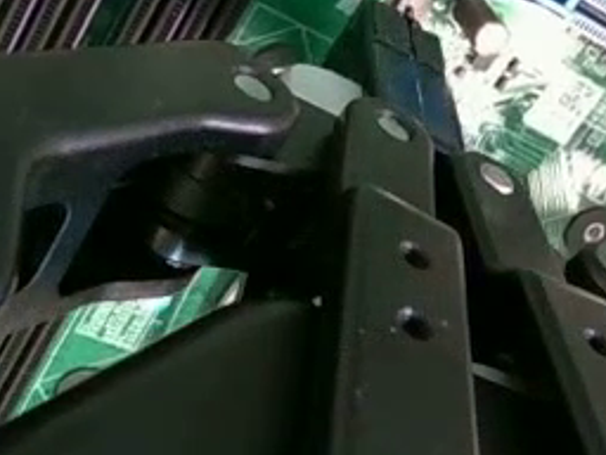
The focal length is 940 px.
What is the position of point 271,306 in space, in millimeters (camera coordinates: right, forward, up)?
(-3, 89, -7)

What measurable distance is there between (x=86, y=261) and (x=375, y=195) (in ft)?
0.109

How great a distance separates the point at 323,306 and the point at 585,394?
2.5cm

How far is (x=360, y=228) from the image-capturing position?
0.092 m

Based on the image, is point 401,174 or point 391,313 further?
point 401,174

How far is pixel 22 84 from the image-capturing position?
9.2 cm

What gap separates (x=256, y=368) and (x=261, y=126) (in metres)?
0.035

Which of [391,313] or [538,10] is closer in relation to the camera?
[391,313]

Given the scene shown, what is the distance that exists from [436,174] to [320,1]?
0.040 meters

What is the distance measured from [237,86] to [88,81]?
0.79 inches

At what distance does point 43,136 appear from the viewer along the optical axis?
8.7 cm

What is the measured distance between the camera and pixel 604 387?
89 mm

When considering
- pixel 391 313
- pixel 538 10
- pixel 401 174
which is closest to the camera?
pixel 391 313

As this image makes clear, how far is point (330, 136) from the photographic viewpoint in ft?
0.397

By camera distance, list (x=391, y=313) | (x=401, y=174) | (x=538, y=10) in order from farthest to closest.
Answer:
(x=538, y=10) → (x=401, y=174) → (x=391, y=313)

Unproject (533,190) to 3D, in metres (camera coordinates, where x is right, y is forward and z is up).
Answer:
(0.044, 0.177, 0.007)

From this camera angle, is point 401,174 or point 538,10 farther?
point 538,10

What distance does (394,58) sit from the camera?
0.142 m

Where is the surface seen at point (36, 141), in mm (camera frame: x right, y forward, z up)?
(-24, 86, 8)

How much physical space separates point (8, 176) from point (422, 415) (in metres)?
0.040

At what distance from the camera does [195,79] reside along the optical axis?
0.355 ft

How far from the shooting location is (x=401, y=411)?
7.3 cm

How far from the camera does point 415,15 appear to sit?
0.498ft
